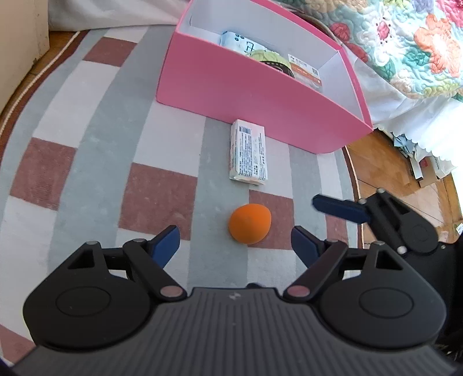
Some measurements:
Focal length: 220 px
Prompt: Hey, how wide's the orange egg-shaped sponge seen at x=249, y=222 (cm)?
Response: Approximately 4.2 centimetres

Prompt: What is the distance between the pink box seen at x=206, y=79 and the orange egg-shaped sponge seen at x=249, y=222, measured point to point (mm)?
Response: Approximately 152 millimetres

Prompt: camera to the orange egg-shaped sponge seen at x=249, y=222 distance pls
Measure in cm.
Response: Approximately 20.5 centimetres

